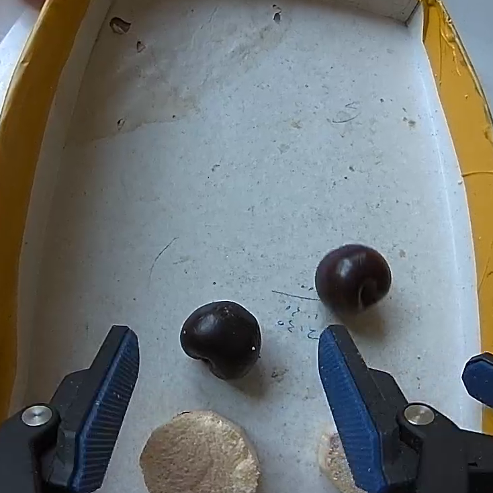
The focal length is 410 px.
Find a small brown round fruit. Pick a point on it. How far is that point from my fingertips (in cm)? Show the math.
Where the fingertips would meet: pixel (225, 336), depth ≈ 13.1 cm
Small brown round fruit: pixel (354, 276), depth ≈ 14.4 cm
Forward = object depth - fingertip depth = 14.4 - 13.1 = 1.3 cm
Right of the fingertips ≈ 4.7 cm
Down from the fingertips ≈ -1.7 cm
Total distance = √(forward² + right² + down²) = √(1.3² + 4.7² + (-1.7)²) = 5.2 cm
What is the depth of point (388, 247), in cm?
17.1
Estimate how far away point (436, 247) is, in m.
0.175
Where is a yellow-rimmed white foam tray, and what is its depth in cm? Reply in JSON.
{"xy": [234, 97], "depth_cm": 18.4}
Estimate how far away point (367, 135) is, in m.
0.189
